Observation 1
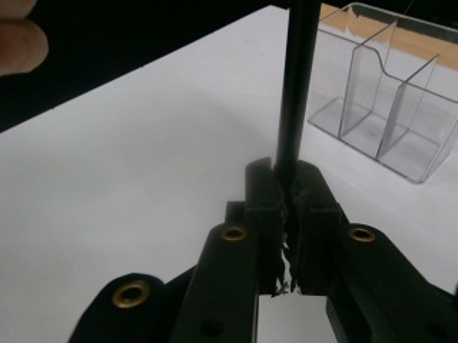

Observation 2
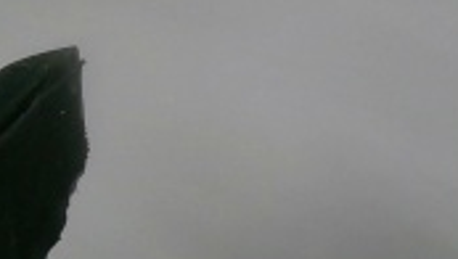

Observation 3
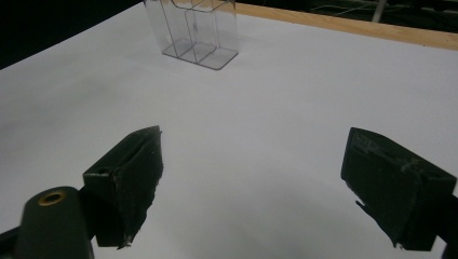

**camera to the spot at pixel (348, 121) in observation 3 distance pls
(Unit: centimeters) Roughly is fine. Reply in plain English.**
About 26 centimeters.

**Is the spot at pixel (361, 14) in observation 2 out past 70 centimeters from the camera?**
No.

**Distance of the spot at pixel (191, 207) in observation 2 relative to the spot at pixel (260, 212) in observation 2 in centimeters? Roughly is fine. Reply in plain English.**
Just about 3 centimeters.

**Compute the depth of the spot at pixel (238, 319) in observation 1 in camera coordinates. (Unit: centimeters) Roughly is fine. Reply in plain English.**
5 centimeters or so.

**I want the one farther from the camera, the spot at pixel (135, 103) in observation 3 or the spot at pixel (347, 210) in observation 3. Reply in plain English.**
The spot at pixel (135, 103) in observation 3 is the more distant one.

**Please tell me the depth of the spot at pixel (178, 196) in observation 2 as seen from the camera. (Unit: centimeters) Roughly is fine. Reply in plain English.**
Approximately 23 centimeters.

